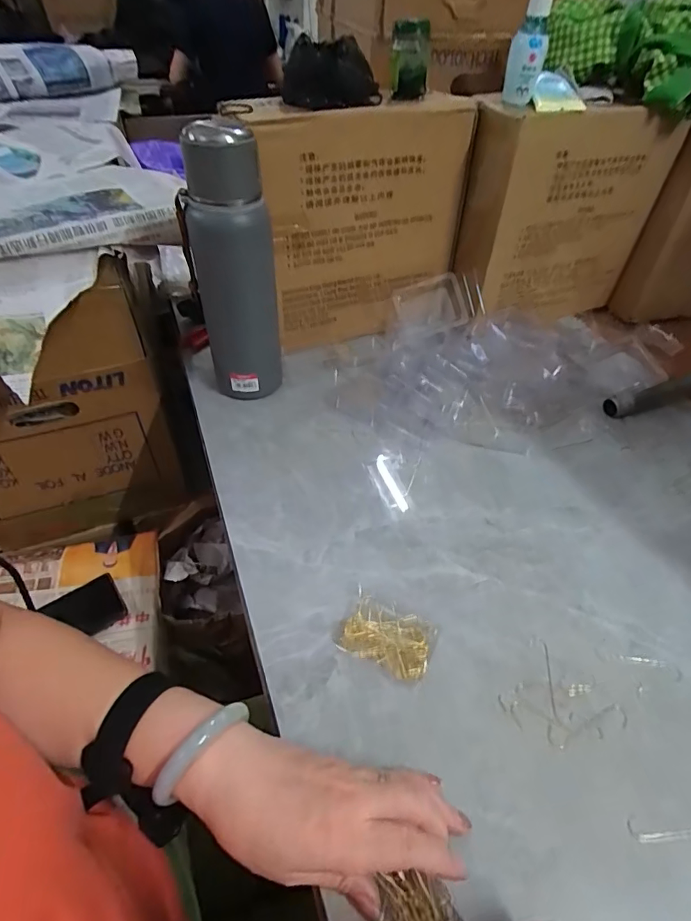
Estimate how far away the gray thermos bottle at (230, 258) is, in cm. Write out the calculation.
Edge pixels: (207, 118), (255, 399)
Actual size ~ 31.0 cm
Size in the image = sqrt((255 - 207)**2 + (399 - 118)**2) = 285 px
Focal length ~ 470 px
Depth = focal length * actual size / size in the image = 470 * 31.0 / 285 = 51.1 cm
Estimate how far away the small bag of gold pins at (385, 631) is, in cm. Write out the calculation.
Edge pixels: (342, 620), (428, 667)
Actual size ~ 7.6 cm
Size in the image = sqrt((428 - 342)**2 + (667 - 620)**2) = 98 px
Depth = focal length * actual size / size in the image = 470 * 7.6 / 98 = 36.4 cm
